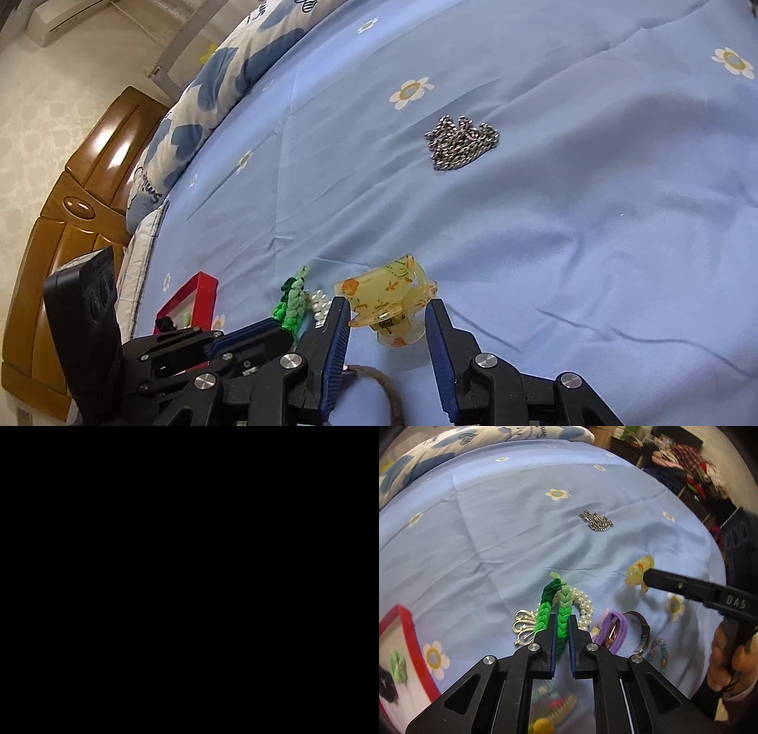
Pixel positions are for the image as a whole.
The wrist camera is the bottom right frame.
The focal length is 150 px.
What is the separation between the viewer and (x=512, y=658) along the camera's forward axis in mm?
69

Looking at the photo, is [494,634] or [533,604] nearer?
[494,634]

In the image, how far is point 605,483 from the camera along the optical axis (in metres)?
0.328

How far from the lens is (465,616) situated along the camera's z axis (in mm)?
131

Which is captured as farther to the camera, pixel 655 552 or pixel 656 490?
pixel 656 490

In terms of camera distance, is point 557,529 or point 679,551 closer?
point 557,529

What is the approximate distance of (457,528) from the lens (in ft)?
0.588

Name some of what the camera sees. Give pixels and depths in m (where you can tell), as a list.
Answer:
- purple scrunchie [617,627]: 0.129 m
- silver chain [596,521]
- pearl bracelet [584,606]
- red-rimmed tray [406,619]
- green braided hair band [553,591]
- silver ornament [522,627]: 0.137 m

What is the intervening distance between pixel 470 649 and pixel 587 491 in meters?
0.353

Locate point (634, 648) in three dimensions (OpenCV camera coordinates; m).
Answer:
(0.083, 0.076, 0.140)

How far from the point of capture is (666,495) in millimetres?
402

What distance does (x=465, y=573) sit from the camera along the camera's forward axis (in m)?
0.152

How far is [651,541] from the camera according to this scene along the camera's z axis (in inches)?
9.19

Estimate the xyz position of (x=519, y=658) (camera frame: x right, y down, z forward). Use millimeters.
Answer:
(-23, 41, 69)

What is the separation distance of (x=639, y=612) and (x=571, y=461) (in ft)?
1.664

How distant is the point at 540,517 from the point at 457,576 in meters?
0.151

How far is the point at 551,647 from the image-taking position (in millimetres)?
83
